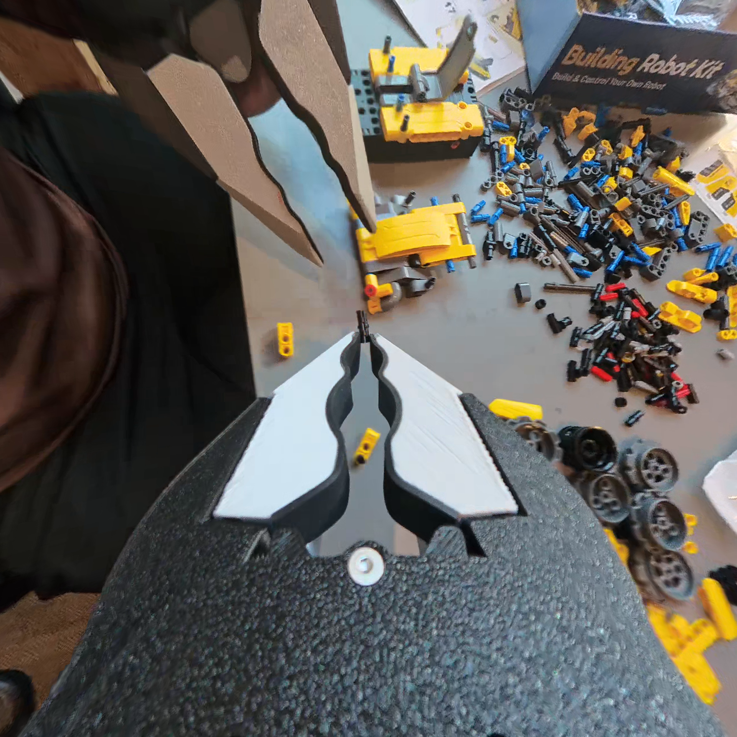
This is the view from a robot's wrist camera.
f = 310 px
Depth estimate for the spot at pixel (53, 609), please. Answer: Close to 71.4 centimeters.
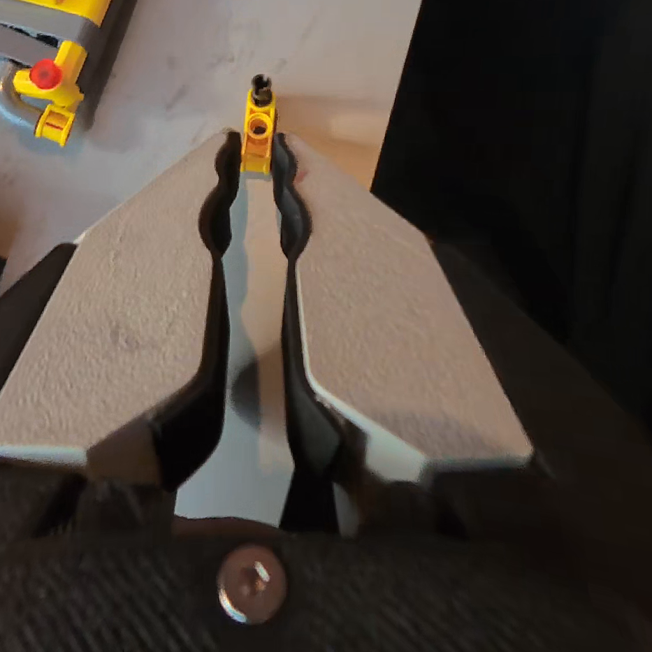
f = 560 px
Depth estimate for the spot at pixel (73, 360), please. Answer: Close to 7.4 centimeters.
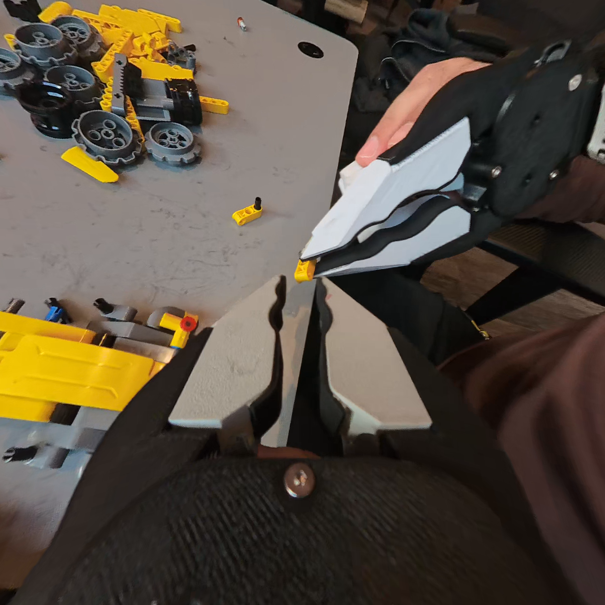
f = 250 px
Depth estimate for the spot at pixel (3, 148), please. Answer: Close to 17.0 centimeters.
